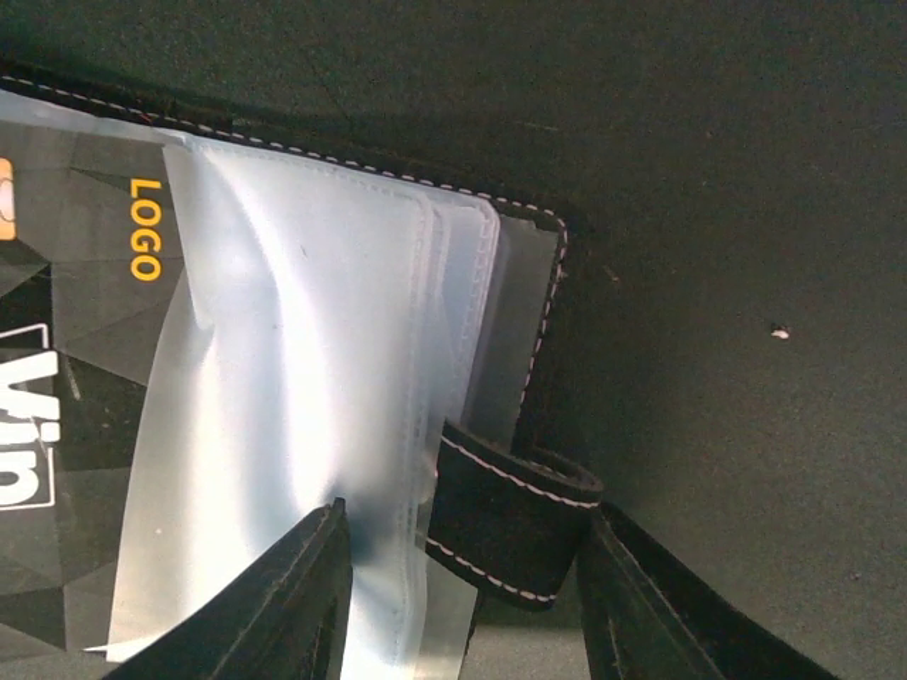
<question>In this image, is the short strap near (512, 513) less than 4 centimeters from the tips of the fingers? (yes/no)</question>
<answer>Yes.</answer>
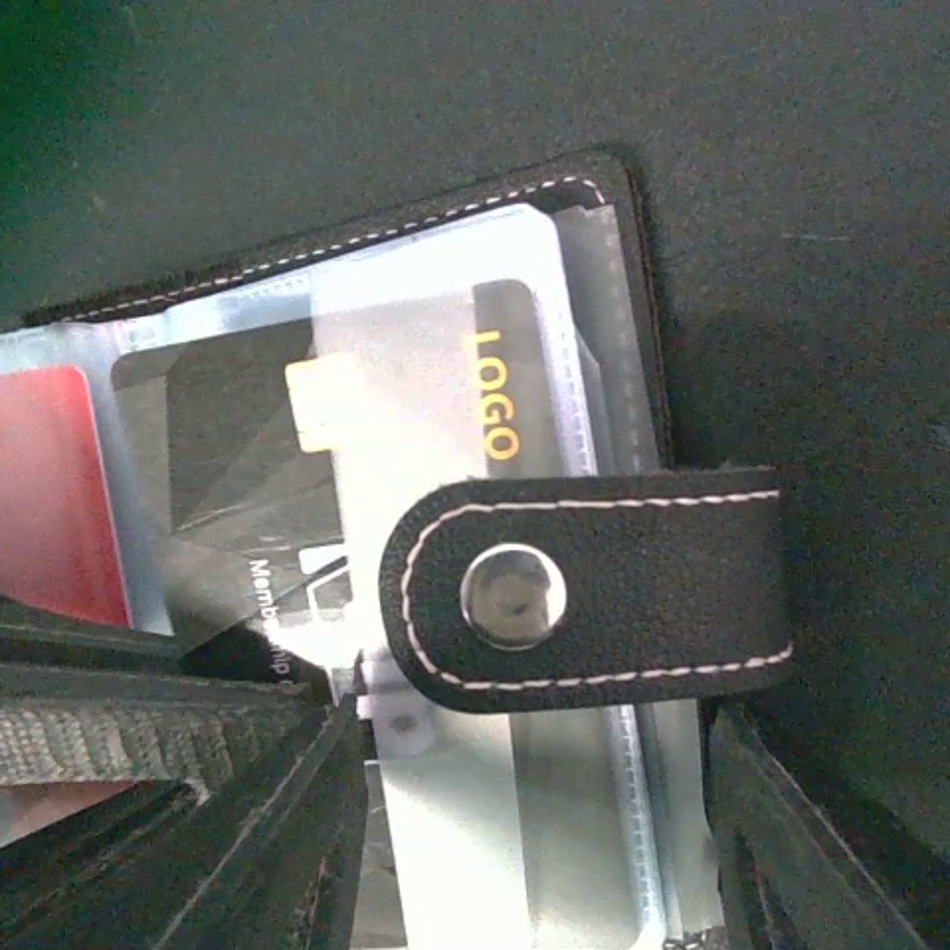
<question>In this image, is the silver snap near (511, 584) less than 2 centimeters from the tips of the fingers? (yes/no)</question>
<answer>No.</answer>
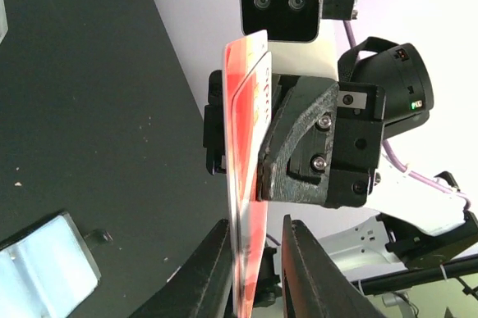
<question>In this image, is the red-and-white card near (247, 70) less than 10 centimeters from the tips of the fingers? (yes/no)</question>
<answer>Yes.</answer>
